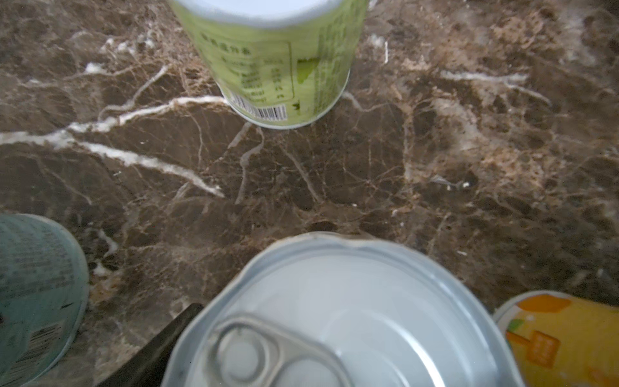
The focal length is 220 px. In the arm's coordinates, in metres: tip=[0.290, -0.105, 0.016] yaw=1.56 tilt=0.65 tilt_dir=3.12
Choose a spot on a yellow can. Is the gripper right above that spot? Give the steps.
Yellow can: at (562, 342)
Going straight down, the gripper lands at: (304, 311)
Offset right in the image ≈ 0.091 m
Offset up in the image ≈ -0.002 m
Image right, in the arm's axes = (cos(yaw), sin(yaw)) = (cos(1.56), sin(1.56)) = (0.011, 1.000)
Image up, in the arm's axes = (-sin(yaw), cos(yaw)) = (-1.000, 0.011)
Move = offset right × image right + offset up × image up = 0.091 × (0.011, 1.000) + (-0.002) × (-1.000, 0.011) = (0.003, 0.091) m
Goal = tip + move = (0.290, -0.105) + (0.003, 0.091) = (0.293, -0.014) m
Length of the move = √(0.003² + 0.091²) = 0.091 m
Lined up (within 0.02 m)? 0.091 ≥ 0.02, so no
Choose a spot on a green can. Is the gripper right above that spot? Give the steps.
Green can: at (277, 60)
Going straight down, the gripper lands at: (304, 311)
Offset right in the image ≈ -0.009 m
Offset up in the image ≈ 0.084 m
Image right, in the arm's axes = (cos(yaw), sin(yaw)) = (cos(1.56), sin(1.56)) = (0.011, 1.000)
Image up, in the arm's axes = (-sin(yaw), cos(yaw)) = (-1.000, 0.011)
Move = offset right × image right + offset up × image up = -0.009 × (0.011, 1.000) + 0.084 × (-1.000, 0.011) = (-0.084, -0.008) m
Goal = tip + move = (0.290, -0.105) + (-0.084, -0.008) = (0.206, -0.113) m
Length of the move = √((-0.084)² + (-0.008)²) = 0.084 m
Lined up (within 0.02 m)? 0.084 ≥ 0.02, so no
